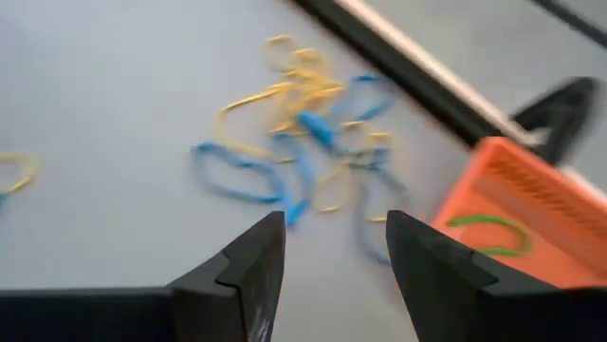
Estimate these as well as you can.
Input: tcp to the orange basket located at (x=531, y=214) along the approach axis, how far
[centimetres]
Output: The remaining forward travel before the fingers are even with the orange basket located at (x=531, y=214) is 10.5 centimetres.
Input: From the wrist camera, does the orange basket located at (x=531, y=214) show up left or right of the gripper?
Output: Relative to my fingers, the orange basket located at (x=531, y=214) is on my right.
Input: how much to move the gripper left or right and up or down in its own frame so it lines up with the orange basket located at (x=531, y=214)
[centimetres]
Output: To line the gripper up with the orange basket located at (x=531, y=214) in its own frame, it should move 15.5 centimetres right and 5.3 centimetres down.
